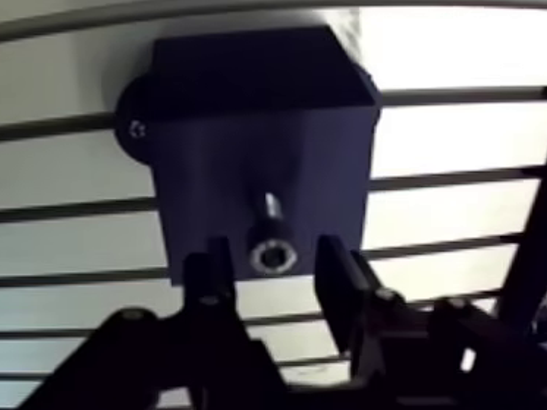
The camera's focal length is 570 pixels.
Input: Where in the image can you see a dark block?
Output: (260, 113)
